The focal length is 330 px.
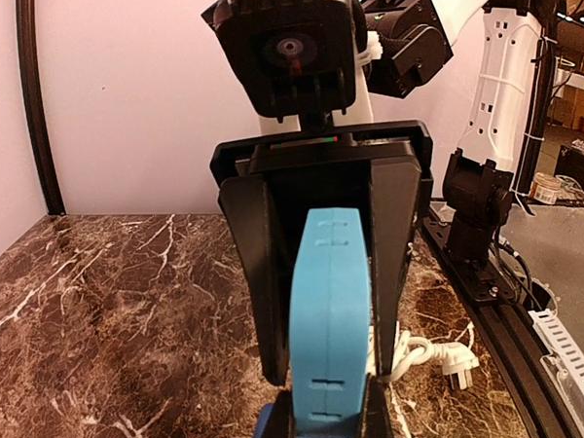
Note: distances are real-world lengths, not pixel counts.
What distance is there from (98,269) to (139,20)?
1.386 feet

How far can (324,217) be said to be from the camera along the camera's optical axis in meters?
0.096

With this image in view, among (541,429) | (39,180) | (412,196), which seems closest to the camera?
(412,196)

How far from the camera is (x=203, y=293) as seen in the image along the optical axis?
377 millimetres

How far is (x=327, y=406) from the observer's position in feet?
0.230

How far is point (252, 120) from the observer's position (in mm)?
558

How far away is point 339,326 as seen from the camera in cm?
6.6

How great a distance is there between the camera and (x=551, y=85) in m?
0.485

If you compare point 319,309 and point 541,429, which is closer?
point 319,309

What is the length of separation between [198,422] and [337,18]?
0.279 metres

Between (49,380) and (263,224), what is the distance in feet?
0.977

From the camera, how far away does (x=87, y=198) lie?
63.4 centimetres

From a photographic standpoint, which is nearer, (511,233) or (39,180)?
(511,233)

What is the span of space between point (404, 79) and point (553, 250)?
0.477 m

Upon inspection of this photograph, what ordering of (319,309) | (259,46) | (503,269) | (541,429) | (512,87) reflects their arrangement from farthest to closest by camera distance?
1. (503,269)
2. (512,87)
3. (541,429)
4. (259,46)
5. (319,309)

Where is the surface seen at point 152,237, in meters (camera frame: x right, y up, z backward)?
(-0.216, -0.029, -0.486)

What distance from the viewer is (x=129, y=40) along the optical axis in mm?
489

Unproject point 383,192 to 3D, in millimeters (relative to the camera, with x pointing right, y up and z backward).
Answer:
(34, 10, -119)

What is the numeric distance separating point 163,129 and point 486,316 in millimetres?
586

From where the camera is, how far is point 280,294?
0.123 metres

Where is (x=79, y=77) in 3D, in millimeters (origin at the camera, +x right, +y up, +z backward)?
(-409, 276, -515)

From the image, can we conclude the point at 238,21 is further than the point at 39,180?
No

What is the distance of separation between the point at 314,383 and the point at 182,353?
0.876ft
